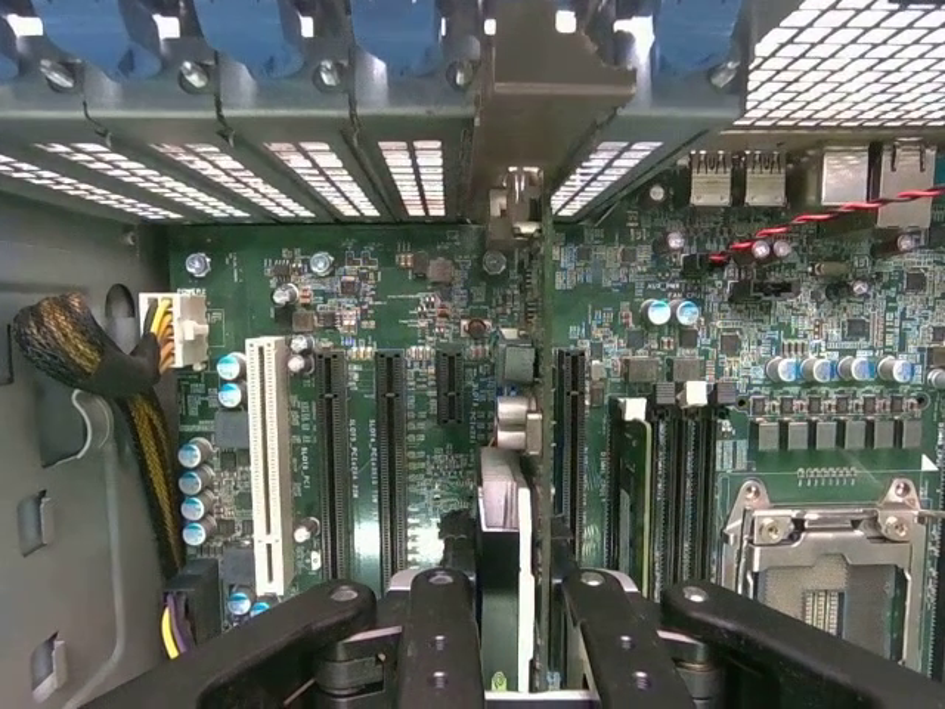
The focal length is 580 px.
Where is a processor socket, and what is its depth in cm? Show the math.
Location: (842, 569)
Edge pixels: (721, 564), (924, 575)
Span in pixels = sqrt((924 - 721)^2 + (575 - 564)^2) = 203 px
Physical span ≈ 7.7 cm
Distance from the camera = focal length * physical span / span in pixels = 580 * 7.7 / 203 = 22.0 cm
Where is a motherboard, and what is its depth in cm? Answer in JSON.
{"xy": [749, 414], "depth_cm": 20.6}
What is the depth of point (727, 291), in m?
0.202
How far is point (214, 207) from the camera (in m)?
0.166
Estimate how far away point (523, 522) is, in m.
0.123
